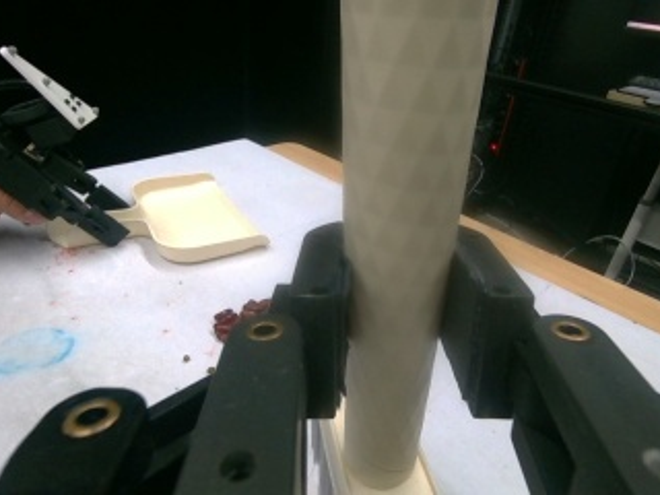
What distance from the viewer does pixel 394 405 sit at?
105mm

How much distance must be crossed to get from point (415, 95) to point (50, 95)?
401 millimetres

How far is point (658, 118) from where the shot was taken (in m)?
0.909

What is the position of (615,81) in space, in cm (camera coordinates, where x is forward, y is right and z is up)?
(158.9, 105.9, 61.6)

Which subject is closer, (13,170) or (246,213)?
(13,170)

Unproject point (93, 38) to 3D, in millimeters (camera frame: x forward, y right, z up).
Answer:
(1068, -546, 487)

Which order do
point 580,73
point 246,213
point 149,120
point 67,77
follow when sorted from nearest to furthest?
point 246,213, point 67,77, point 149,120, point 580,73

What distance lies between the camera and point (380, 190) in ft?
0.250

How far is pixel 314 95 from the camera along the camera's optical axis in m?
1.623

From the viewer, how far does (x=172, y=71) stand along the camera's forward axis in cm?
123.3

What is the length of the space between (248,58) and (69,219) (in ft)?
3.718

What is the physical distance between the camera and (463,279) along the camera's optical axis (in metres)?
0.082

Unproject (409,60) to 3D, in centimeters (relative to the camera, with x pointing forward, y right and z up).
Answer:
(6.4, 1.2, 2.7)

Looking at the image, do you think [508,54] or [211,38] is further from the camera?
[508,54]

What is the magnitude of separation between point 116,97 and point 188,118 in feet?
0.688

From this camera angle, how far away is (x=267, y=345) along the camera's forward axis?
67mm

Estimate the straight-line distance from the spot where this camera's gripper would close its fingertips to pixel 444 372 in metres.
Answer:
0.244

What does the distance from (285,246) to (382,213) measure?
39.1 cm

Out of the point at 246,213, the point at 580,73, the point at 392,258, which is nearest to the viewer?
the point at 392,258

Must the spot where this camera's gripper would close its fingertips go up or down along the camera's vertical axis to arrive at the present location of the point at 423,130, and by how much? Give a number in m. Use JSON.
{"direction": "up", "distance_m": 0.025}

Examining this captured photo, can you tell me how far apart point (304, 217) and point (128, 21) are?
0.907 meters

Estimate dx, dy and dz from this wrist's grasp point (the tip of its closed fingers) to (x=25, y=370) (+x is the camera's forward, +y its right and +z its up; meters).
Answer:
(0.195, -0.216, -0.075)

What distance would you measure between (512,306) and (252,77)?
4.859 ft

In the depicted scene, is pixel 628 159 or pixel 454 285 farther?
pixel 628 159

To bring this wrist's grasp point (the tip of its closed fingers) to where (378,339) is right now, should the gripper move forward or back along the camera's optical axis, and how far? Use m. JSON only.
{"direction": "back", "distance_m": 0.018}

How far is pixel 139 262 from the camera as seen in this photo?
0.420m

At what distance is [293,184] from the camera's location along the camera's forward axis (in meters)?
0.596
